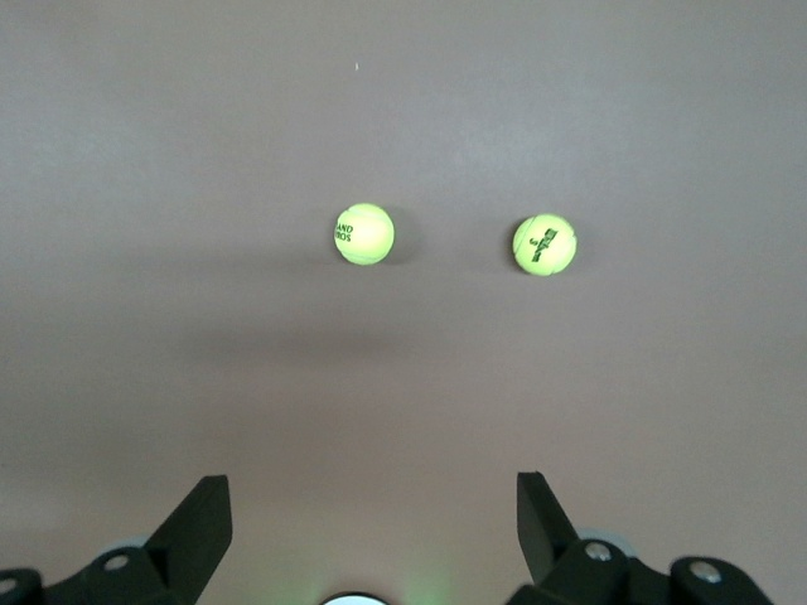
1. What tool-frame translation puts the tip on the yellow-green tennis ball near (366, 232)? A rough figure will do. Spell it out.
left by three centimetres; up by nine centimetres; forward by thirty-seven centimetres
